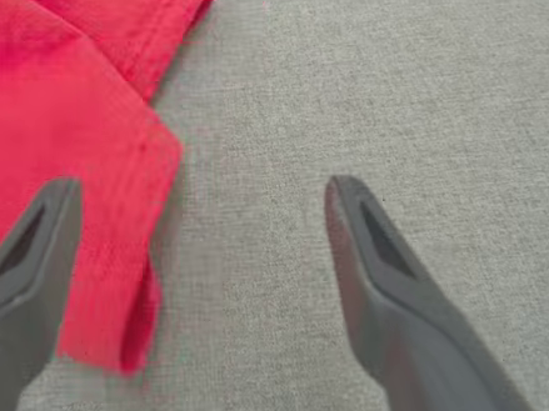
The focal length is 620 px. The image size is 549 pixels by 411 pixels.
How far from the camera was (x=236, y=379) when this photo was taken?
0.200m

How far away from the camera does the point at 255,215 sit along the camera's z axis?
8.98 inches

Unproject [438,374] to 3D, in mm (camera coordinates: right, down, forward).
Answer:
(19, 19, 76)

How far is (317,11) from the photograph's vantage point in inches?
11.61

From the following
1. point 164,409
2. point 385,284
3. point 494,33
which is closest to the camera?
point 385,284

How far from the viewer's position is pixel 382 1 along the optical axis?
30.1 centimetres

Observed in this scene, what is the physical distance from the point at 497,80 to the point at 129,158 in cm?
16.0

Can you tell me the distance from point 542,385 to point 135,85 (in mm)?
183

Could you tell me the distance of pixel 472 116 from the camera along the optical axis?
25.6cm

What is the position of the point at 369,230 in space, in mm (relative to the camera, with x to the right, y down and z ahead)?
(14, 4, 99)

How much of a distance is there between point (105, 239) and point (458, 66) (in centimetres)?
16.9

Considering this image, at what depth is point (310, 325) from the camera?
209 millimetres

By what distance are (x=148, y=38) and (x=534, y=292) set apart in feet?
0.598

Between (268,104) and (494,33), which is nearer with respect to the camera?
(268,104)

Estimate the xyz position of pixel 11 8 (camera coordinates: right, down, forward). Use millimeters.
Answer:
(-108, -80, 235)

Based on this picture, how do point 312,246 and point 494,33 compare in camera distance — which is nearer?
point 312,246

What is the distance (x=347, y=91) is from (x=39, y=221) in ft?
0.619

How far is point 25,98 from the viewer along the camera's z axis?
0.766 ft

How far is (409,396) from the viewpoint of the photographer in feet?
0.259

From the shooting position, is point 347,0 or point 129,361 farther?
point 347,0

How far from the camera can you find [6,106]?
0.231 meters

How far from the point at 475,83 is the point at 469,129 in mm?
28

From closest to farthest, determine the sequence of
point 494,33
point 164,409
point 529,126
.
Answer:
1. point 164,409
2. point 529,126
3. point 494,33
